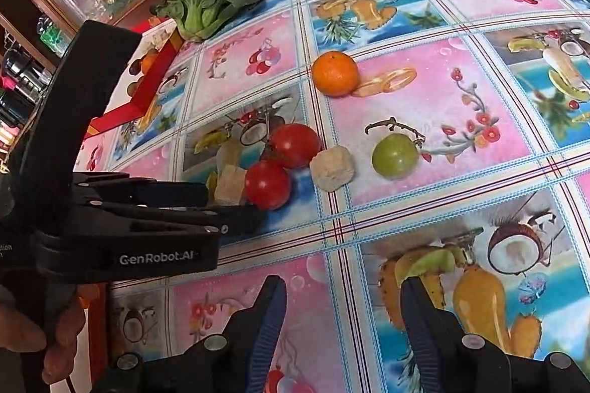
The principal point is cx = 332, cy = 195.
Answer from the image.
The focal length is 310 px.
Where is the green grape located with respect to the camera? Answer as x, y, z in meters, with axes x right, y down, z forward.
(0.032, -0.027, 0.175)

